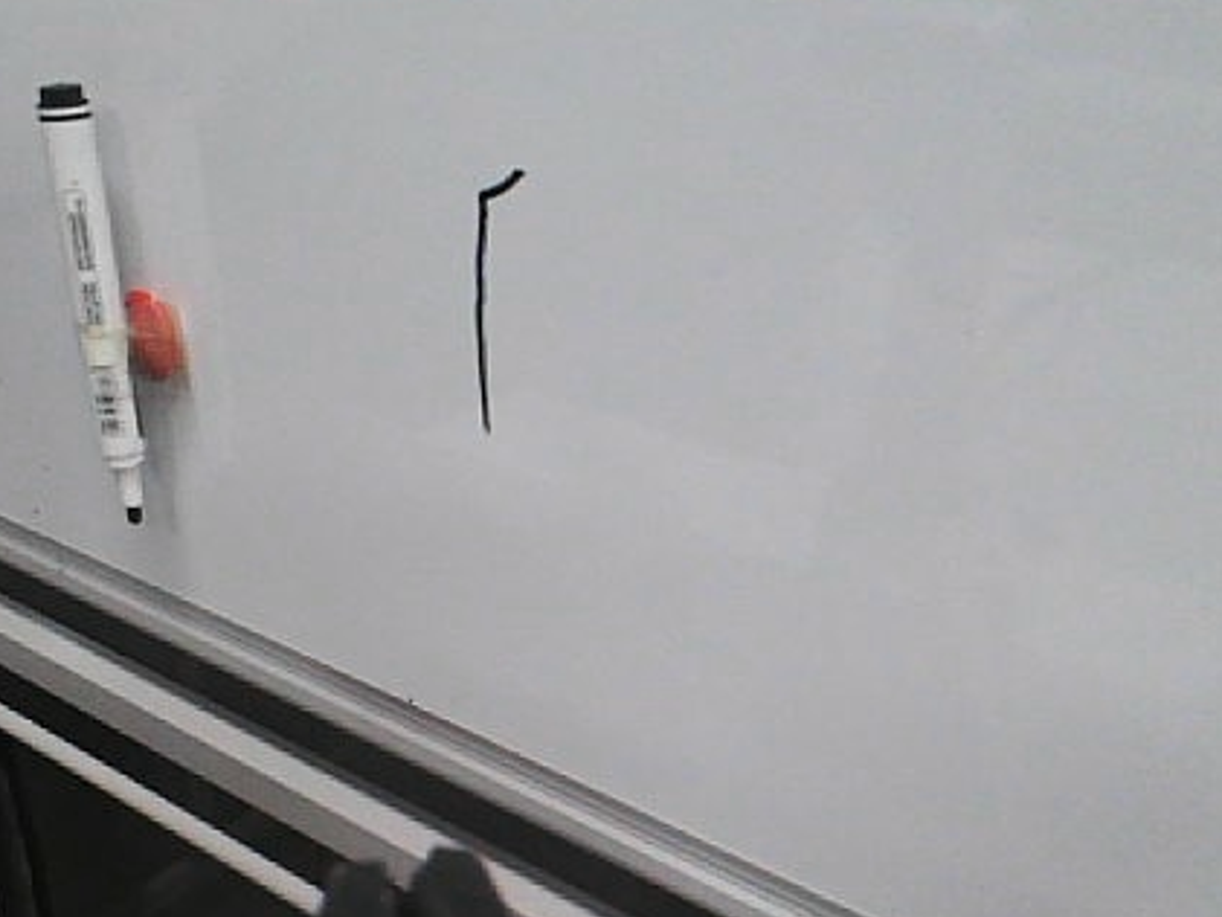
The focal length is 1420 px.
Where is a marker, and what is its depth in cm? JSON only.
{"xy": [65, 111], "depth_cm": 40.6}
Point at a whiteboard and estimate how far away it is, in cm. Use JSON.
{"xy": [883, 535], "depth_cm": 30.7}
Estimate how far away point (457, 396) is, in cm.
37.3
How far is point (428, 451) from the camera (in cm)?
38.8
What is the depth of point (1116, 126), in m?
0.25
